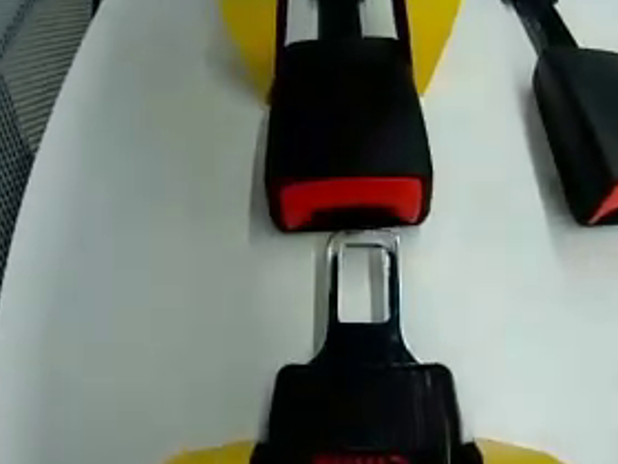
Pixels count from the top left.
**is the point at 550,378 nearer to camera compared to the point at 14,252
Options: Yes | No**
Yes

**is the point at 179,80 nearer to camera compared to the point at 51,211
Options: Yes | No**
No

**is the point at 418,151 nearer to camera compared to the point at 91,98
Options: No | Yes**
Yes

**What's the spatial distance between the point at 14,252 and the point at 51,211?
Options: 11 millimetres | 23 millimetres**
23 millimetres

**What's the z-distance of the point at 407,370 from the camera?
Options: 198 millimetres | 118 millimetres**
118 millimetres

